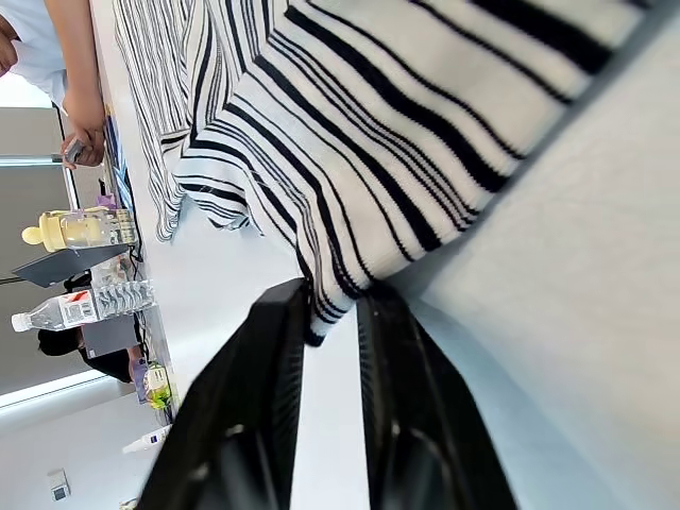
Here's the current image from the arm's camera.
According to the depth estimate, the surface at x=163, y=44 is 8.5 inches from the camera.
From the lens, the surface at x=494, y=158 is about 2.6 inches away.
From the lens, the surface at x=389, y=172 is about 3.2 inches away.
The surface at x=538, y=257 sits 2.6 inches from the camera.
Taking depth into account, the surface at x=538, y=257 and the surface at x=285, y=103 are 3.7 inches apart.
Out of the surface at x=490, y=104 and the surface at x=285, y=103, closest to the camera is the surface at x=490, y=104.
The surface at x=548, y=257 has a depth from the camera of 2.5 inches.
